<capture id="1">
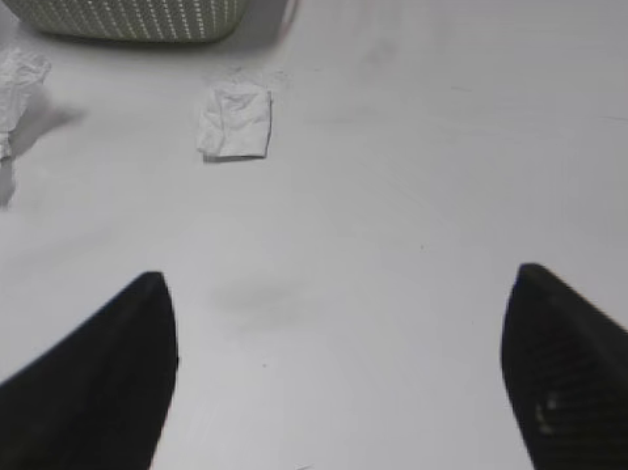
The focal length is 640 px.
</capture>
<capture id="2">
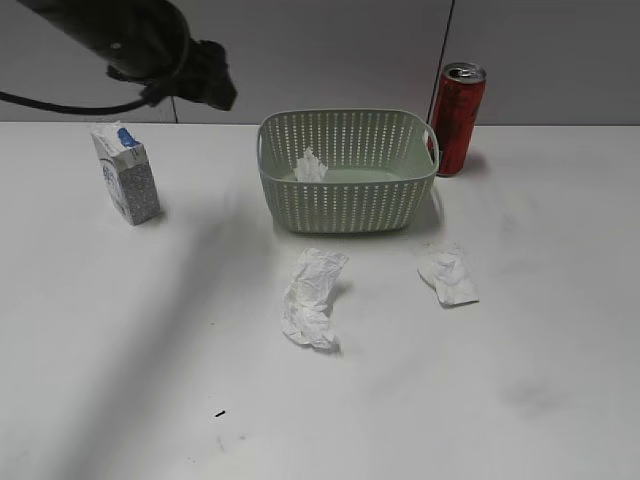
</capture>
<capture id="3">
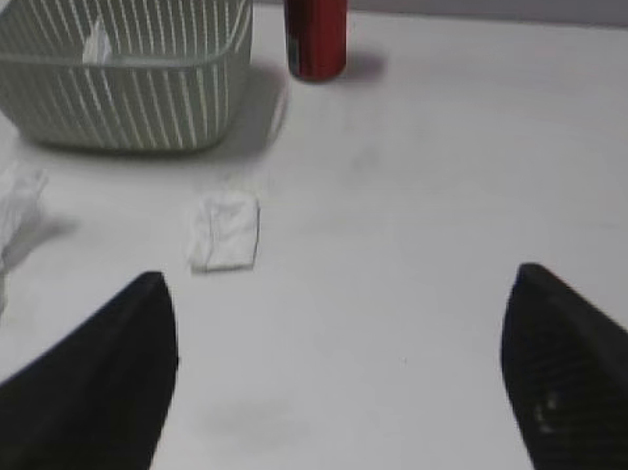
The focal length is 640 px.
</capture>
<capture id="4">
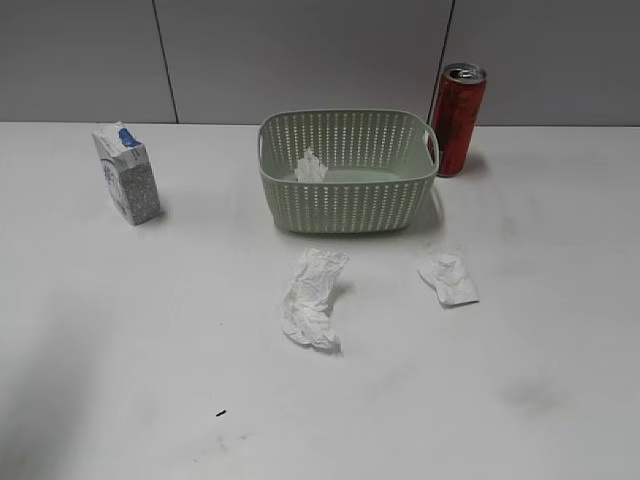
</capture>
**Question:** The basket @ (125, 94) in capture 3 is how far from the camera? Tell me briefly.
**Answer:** It's about 0.467 m away.

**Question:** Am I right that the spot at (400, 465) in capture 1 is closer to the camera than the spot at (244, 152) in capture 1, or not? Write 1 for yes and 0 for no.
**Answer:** 1

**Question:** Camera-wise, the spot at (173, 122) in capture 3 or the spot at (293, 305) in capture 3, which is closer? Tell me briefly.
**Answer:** I'd say the spot at (293, 305) in capture 3.

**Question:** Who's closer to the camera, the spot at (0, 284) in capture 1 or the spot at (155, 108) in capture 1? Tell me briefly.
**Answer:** The spot at (0, 284) in capture 1, I think.

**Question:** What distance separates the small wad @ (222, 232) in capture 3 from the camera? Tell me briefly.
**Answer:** Roughly 0.465 m.

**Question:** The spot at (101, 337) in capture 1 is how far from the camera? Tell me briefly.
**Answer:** About 0.096 m from the camera.

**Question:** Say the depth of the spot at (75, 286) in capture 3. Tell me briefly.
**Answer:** About 0.441 m.

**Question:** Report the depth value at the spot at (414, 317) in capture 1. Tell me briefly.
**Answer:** The spot at (414, 317) in capture 1 sits about 0.352 m away.

